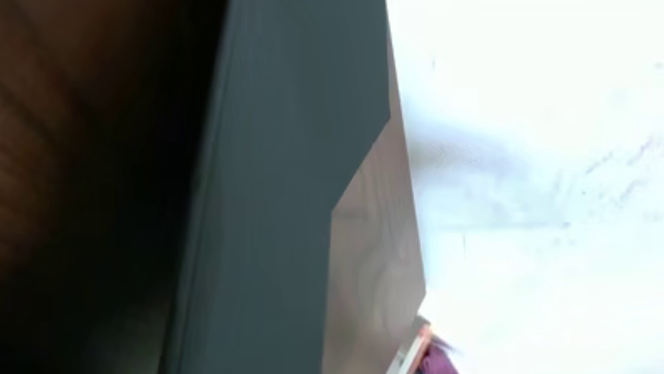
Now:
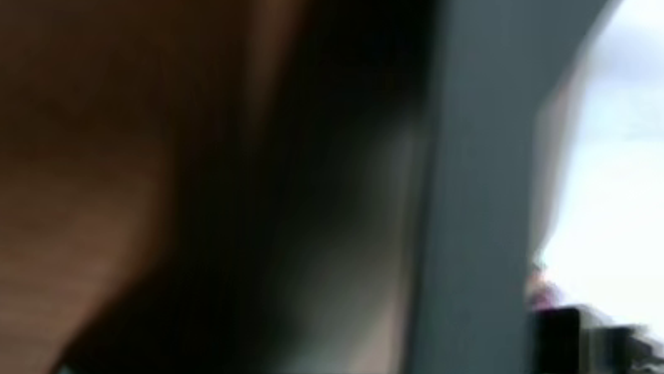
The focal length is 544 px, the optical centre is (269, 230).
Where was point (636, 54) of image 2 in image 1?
[451, 140]
